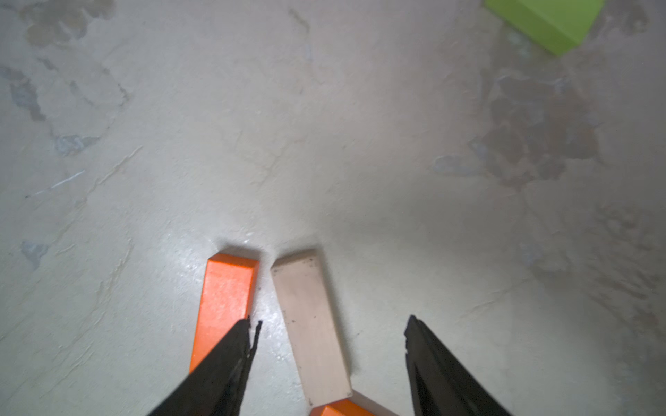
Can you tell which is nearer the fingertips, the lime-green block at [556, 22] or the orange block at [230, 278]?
The orange block.
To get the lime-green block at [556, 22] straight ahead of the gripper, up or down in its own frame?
Up.
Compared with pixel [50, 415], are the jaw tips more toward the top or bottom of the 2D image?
Top.
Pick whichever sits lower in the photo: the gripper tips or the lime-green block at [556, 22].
The gripper tips.
